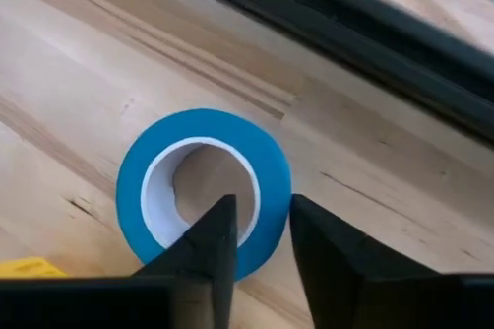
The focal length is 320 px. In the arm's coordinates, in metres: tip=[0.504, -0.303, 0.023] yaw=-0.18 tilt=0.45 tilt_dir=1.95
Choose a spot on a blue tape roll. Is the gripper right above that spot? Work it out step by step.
Blue tape roll: pixel (154, 226)
Spot straight below the gripper: (267, 206)
Error right in the picture ~ -0.041 m
Error up in the picture ~ -0.009 m
Picture right, in the arm's axes = (cos(yaw), sin(yaw)) = (cos(-0.18), sin(-0.18)) = (0.984, -0.179)
Picture up, in the arm's axes = (-sin(yaw), cos(yaw)) = (0.179, 0.984)
Move = error right * picture right + error up * picture up = -0.041 * (0.984, -0.179) + (-0.009) * (0.179, 0.984) = (-0.042, -0.002) m
Target = tip + move = (0.504, -0.303) + (-0.042, -0.002) = (0.462, -0.305) m
Length of the move = sqrt((-0.042)**2 + (-0.002)**2) = 0.042 m
Lined up (within 0.02 m)? 0.042 >= 0.02, so no
